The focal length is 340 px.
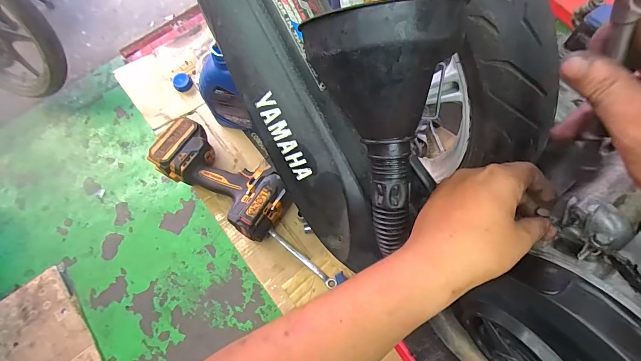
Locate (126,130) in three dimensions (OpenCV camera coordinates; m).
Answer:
(-0.960, -0.247, 1.675)

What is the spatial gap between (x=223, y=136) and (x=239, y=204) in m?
0.194

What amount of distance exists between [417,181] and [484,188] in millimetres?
85

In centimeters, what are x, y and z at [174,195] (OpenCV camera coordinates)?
(-63.9, 6.5, 148.3)

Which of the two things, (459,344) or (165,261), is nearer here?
(459,344)

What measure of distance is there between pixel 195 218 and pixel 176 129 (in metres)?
0.836

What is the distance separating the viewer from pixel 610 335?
0.243 metres

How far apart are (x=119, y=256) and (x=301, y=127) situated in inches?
58.49

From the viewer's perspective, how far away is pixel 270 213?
0.624 metres

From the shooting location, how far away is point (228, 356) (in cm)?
26.3

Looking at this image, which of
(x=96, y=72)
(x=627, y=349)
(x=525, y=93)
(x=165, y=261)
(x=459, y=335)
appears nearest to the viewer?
(x=627, y=349)

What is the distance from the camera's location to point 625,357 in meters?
0.235

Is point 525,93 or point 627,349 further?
point 525,93

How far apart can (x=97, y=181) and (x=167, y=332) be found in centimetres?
78.6

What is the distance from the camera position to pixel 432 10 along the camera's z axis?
0.217m

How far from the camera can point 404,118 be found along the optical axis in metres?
0.269

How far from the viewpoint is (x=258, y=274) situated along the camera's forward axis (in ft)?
2.176

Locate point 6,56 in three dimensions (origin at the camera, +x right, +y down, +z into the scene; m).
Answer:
(-1.583, -0.624, 1.705)

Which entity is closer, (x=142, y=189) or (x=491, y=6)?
(x=491, y=6)

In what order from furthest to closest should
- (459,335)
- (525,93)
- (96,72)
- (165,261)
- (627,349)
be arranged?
1. (96,72)
2. (165,261)
3. (459,335)
4. (525,93)
5. (627,349)

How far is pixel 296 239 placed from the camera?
68.1 centimetres

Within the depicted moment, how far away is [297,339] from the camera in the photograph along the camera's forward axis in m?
0.246

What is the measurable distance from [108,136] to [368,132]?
1.757 m
